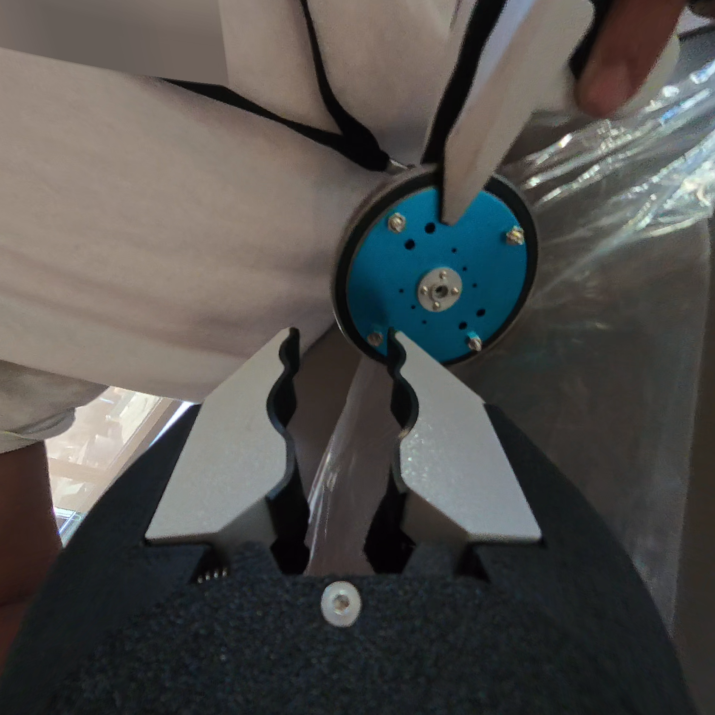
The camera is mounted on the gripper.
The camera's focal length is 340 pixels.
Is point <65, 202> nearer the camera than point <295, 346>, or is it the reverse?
point <295, 346>
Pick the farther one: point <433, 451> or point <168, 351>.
point <168, 351>
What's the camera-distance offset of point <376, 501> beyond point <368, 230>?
about 42 mm
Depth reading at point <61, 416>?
about 248 mm
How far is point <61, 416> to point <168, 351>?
about 95 mm
